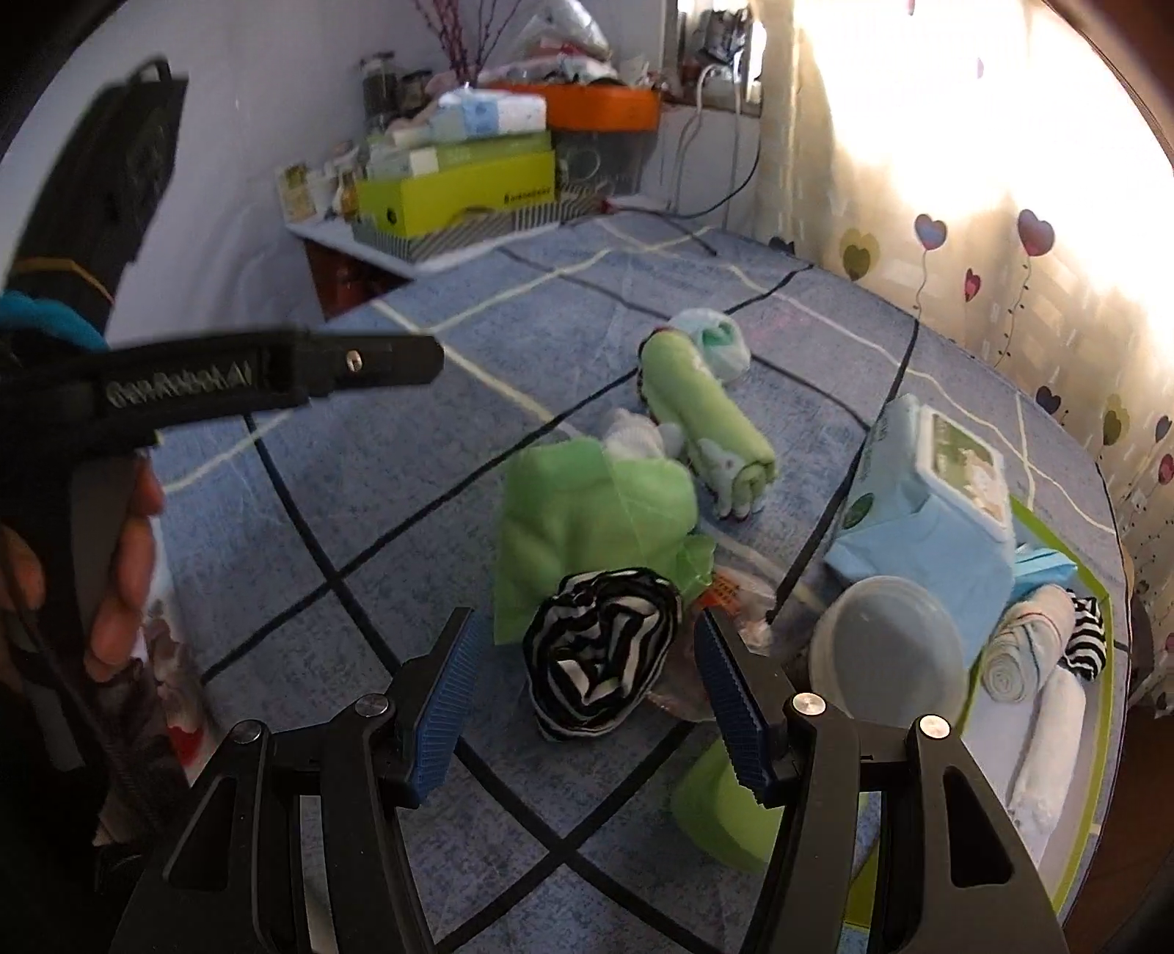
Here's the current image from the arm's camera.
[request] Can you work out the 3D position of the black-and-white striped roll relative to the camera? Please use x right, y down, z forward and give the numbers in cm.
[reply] (0.4, 5.8, 15.5)
